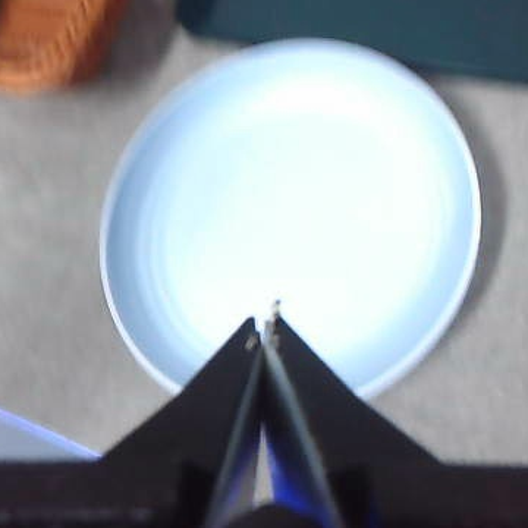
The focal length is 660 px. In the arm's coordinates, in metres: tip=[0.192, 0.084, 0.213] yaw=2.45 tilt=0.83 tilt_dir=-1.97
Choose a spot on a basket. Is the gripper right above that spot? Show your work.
Basket: at (49, 16)
Where the gripper would land: (396, 443)
Error right in the image ~ -0.209 m
Error up in the image ~ 0.273 m
Image right, in the arm's axes = (cos(yaw), sin(yaw)) = (cos(2.45), sin(2.45)) = (-0.770, 0.638)
Image up, in the arm's axes = (-sin(yaw), cos(yaw)) = (-0.638, -0.770)
Move = error right * image right + error up * image up = -0.209 * (-0.770, 0.638) + 0.273 * (-0.638, -0.770) = (-0.013, -0.344) m
Target = tip + move = (0.192, 0.084) + (-0.013, -0.344) = (0.179, -0.260) m
Distance to move = sqrt((-0.013)**2 + (-0.344)**2) = 0.344 m
Lined up (within 0.02 m)? 0.344 >= 0.02, so no
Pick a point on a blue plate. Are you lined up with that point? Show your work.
Blue plate: at (302, 175)
Where the gripper would land: (396, 443)
Error right in the image ~ -0.040 m
Error up in the image ~ 0.139 m
Image right, in the arm's axes = (cos(yaw), sin(yaw)) = (cos(2.45), sin(2.45)) = (-0.770, 0.638)
Image up, in the arm's axes = (-sin(yaw), cos(yaw)) = (-0.638, -0.770)
Move = error right * image right + error up * image up = -0.040 * (-0.770, 0.638) + 0.139 * (-0.638, -0.770) = (-0.058, -0.133) m
Target = tip + move = (0.192, 0.084) + (-0.058, -0.133) = (0.134, -0.049) m
Distance to move = sqrt((-0.058)**2 + (-0.133)**2) = 0.145 m
Lined up (within 0.02 m)? 0.145 >= 0.02, so no
